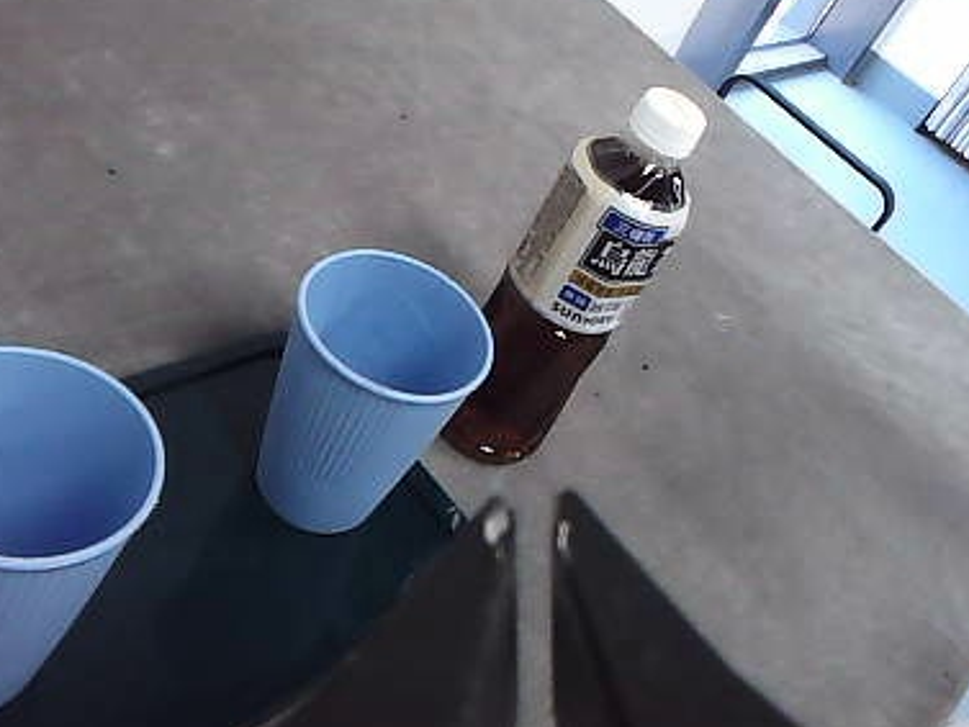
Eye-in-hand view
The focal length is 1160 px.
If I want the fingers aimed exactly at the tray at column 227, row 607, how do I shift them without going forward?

4.9 inches to the left and 8.9 inches down

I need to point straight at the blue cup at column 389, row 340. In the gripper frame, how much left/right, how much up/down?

2.6 inches to the left and 5.7 inches down

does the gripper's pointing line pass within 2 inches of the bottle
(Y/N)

N

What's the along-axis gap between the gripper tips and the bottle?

~14.3 inches

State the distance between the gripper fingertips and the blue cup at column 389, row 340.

~15.6 inches

